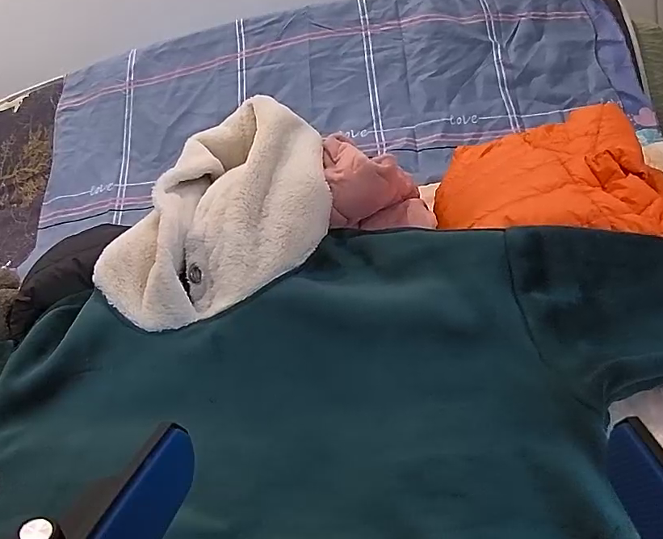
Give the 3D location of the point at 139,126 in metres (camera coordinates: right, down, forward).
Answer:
(-0.492, -0.356, 1.160)

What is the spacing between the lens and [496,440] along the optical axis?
25.1 cm

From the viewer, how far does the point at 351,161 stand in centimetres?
45.8

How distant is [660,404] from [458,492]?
152mm

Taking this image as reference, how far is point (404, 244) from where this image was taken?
1.280 ft

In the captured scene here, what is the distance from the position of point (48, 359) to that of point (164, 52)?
3.344 ft

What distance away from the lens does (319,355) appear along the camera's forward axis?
0.345 meters

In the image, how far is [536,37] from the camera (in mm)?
1056

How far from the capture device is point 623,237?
308 mm

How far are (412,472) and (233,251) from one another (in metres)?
0.234

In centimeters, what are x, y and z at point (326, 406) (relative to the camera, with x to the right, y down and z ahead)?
(-0.4, 8.7, 31.3)

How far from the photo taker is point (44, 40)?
1.256 metres

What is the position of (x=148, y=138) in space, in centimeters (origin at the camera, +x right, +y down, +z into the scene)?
(-45.8, -32.0, 115.2)

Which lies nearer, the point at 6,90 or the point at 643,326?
the point at 643,326

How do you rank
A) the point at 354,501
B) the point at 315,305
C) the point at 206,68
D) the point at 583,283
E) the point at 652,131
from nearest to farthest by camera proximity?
the point at 354,501
the point at 583,283
the point at 315,305
the point at 652,131
the point at 206,68

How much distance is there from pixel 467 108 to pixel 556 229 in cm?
81.5

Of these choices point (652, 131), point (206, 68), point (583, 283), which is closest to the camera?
point (583, 283)

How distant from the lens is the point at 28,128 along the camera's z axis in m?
1.217

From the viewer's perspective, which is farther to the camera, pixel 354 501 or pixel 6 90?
pixel 6 90

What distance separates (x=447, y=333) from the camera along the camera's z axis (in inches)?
12.70

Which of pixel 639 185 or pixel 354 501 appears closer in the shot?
pixel 354 501

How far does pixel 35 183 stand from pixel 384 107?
96.0cm

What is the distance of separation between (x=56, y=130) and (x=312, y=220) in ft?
3.715
